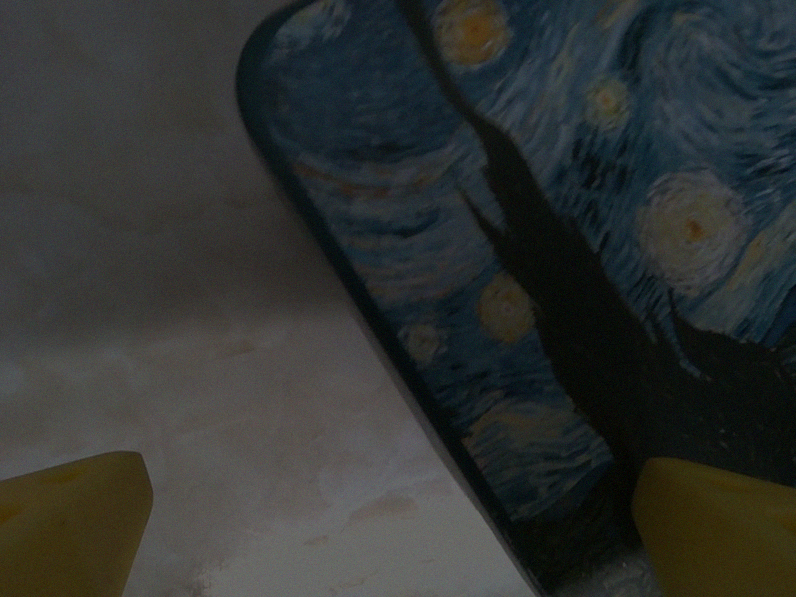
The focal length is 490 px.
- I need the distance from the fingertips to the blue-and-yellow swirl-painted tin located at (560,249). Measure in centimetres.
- The straight-line distance between the gripper tips and the blue-and-yellow swirl-painted tin located at (560,249) is 5 cm.
